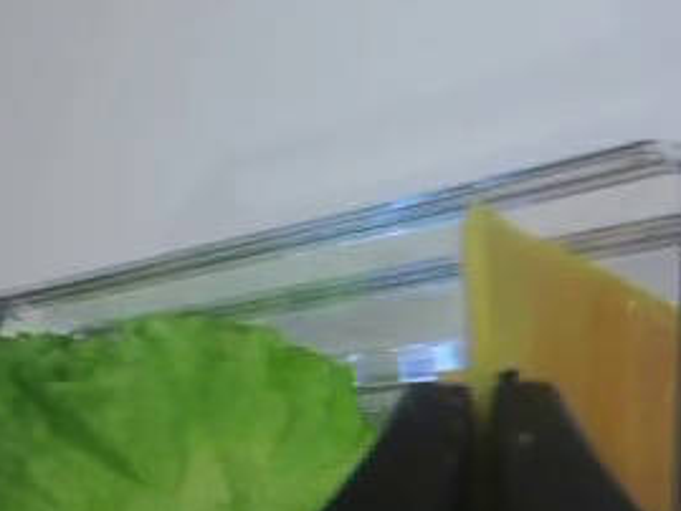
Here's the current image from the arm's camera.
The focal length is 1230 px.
Tell me the distance between the surface at [241, 3] and the surface at [1, 79]. In m, please. ~0.16 m
For the log: distance between the surface at [218, 497] and the surface at [515, 31]? In m, please. ~0.13 m
Please tell me the depth of the surface at [241, 3] as seen from the camera. In m, please. ~0.39 m
In this photo, does the surface at [279, 56] lie less than 0.3 m from the point the shot was taken from? no
Report the point-to-point distance between the surface at [279, 56] and the surface at [99, 67]. In m, please. ~0.11 m
distance from camera to the surface at [99, 67]? In m, please. ~0.45 m
Relative to the surface at [545, 428], how far back does the surface at [515, 31] sit? In m, please. ~0.19 m
